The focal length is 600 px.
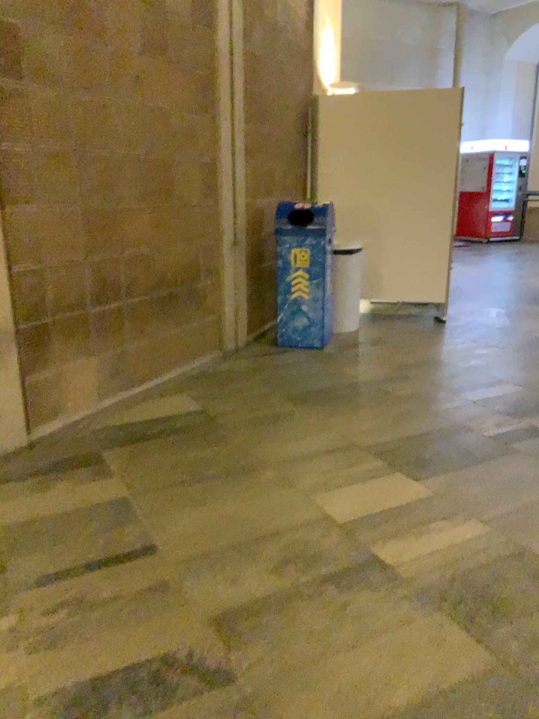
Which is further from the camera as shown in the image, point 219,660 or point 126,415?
point 126,415

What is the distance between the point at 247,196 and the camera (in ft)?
14.3

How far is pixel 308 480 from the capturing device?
8.02ft

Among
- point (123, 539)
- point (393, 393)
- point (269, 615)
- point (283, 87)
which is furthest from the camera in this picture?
point (283, 87)

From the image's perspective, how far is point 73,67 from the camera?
274 centimetres

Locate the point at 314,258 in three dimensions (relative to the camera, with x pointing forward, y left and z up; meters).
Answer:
(4.30, -0.33, 0.67)

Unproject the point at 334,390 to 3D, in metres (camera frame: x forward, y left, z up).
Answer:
(3.50, -0.38, -0.23)

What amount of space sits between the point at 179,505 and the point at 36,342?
3.52ft

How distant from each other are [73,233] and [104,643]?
192 centimetres

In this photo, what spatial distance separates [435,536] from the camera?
6.68 ft

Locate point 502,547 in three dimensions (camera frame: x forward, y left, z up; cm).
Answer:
(196, -77, -64)

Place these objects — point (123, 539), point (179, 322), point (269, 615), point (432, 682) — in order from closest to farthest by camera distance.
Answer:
point (432, 682)
point (269, 615)
point (123, 539)
point (179, 322)

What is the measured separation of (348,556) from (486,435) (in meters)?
1.24

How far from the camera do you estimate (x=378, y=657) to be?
4.99ft

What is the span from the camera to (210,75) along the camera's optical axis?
372 centimetres

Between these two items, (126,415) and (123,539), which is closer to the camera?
(123,539)

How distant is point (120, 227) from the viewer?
3160 mm

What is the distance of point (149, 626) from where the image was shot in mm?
1630

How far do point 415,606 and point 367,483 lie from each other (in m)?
0.75

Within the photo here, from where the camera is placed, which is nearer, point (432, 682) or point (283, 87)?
point (432, 682)

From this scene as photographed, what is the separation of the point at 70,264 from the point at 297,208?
6.58 ft

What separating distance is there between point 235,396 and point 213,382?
0.30 m

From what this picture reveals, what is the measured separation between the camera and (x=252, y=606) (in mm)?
1698
